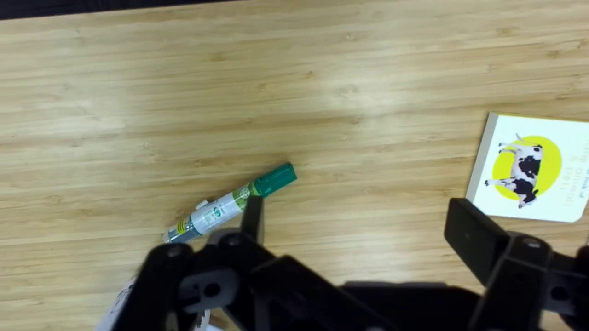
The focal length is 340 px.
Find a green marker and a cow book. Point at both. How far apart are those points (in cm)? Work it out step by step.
Green marker: at (213, 213), depth ≈ 28.8 cm
Cow book: at (528, 184), depth ≈ 29.8 cm
Offset across the image ≈ 27.6 cm
Depth offset = 29.8 − 28.8 = 1.0 cm
Distance = √(offset across the image² + depth offset²) = √(27.6² + 1.0²) = 27.6 cm
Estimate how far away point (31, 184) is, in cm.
30.0
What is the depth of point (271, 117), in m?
0.29
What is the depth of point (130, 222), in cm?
31.3
